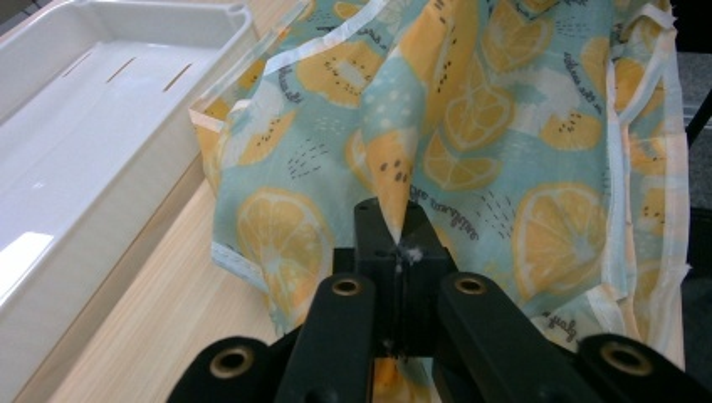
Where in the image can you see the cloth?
(471, 141)

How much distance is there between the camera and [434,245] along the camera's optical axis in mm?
84

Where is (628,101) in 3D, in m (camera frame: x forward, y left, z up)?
(0.170, -0.128, 0.047)

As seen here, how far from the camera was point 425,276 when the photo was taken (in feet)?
0.260

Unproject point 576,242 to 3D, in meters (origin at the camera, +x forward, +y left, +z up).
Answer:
(0.136, -0.083, -0.015)

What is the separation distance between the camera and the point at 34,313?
16.0 cm

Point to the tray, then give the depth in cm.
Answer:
(91, 141), 25.8 cm

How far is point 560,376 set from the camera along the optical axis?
4.9 cm

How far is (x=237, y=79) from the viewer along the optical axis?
23.3 centimetres

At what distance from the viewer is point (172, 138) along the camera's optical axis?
0.676ft

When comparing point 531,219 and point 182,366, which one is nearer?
point 531,219

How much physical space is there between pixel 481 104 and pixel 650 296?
0.337 ft

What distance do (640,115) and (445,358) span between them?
0.169m

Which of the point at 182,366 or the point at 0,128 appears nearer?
the point at 182,366

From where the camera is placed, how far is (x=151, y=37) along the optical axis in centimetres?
31.6

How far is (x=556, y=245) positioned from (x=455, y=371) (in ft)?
0.290

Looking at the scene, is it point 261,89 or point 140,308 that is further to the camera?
point 140,308

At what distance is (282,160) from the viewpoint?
0.132 m

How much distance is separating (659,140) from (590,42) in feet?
0.181
